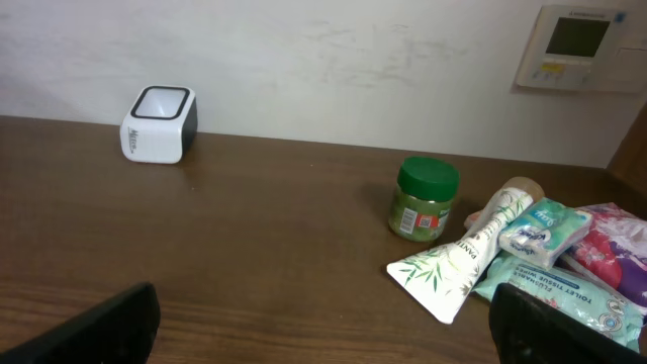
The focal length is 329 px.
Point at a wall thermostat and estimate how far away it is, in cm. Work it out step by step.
Position in the image: (576, 46)
Edge pixels: (529, 44), (617, 51)
Span in pixels = sqrt((617 - 529)^2 + (51 - 44)^2) = 88 px
Real span ≈ 14.8 cm
Distance from the camera = focal length * real span / span in pixels = 329 * 14.8 / 88 = 55.3 cm
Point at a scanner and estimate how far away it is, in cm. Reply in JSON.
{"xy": [158, 124], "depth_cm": 47.9}
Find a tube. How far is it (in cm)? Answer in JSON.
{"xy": [470, 254], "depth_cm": 31.5}
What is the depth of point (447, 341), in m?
0.280
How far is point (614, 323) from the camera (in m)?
0.267
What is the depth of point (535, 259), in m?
0.314
